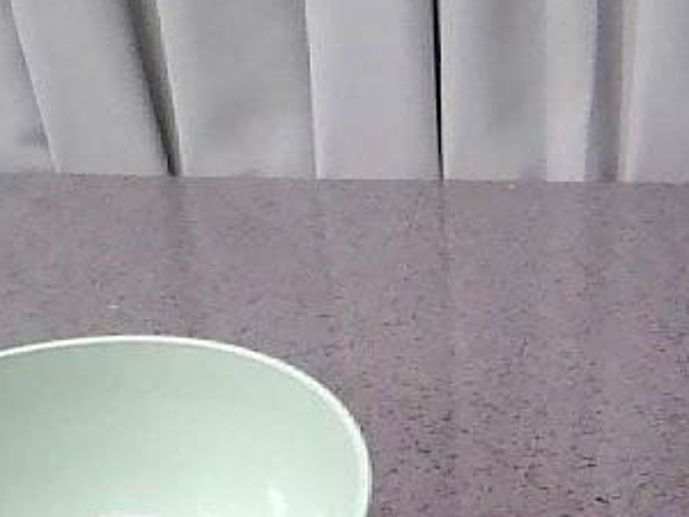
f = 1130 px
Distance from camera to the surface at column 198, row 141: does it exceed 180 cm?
Nope
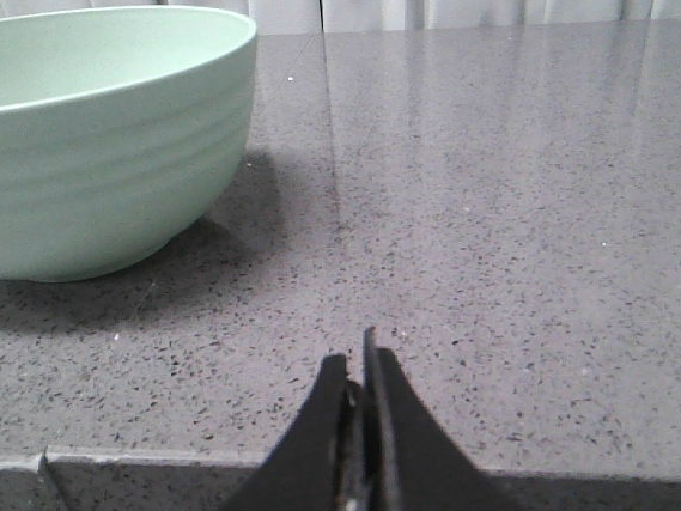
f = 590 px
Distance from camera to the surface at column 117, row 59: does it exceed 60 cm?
Nope
